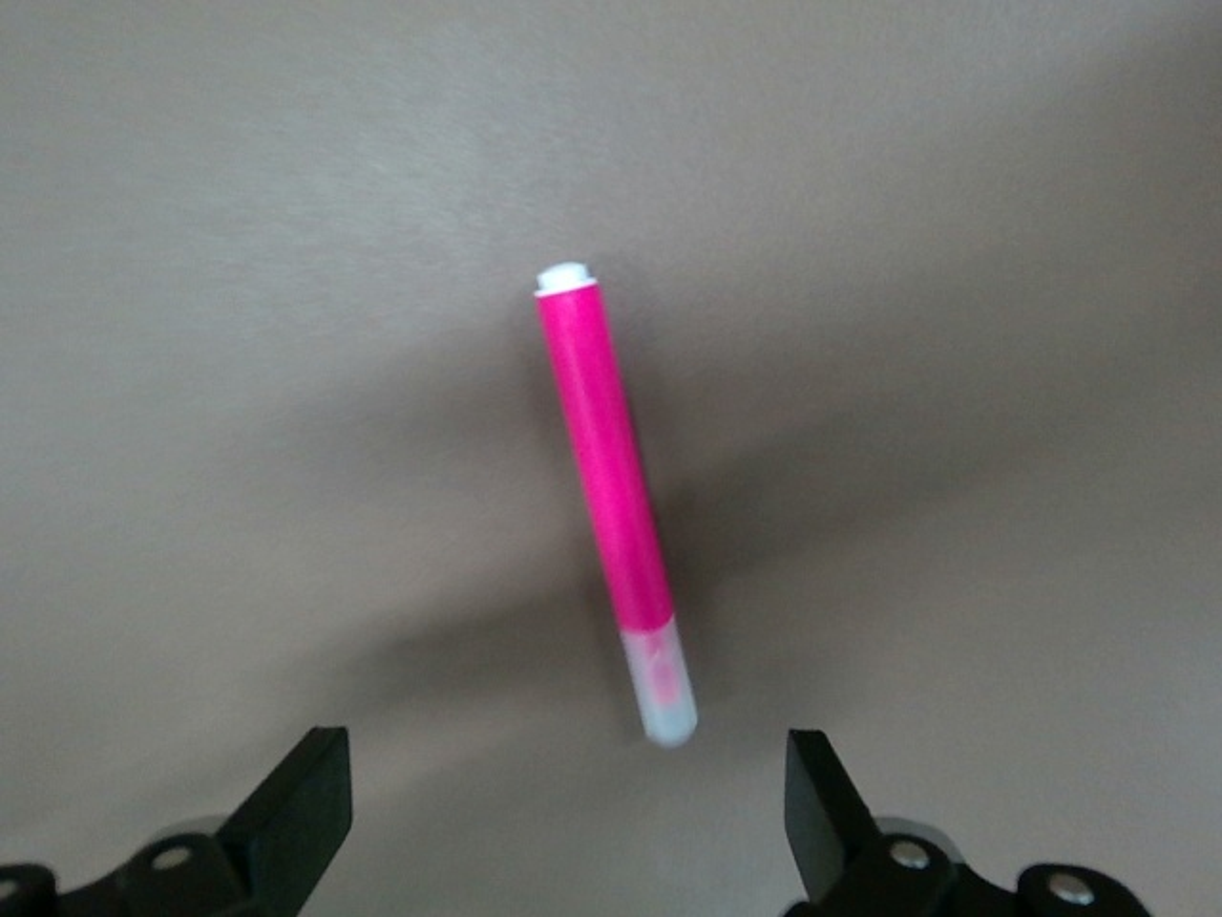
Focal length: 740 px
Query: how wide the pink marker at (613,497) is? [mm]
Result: 15 mm, roughly.
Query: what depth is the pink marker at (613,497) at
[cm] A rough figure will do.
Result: That's 18 cm.
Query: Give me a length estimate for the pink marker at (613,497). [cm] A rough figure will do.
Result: Around 13 cm long.
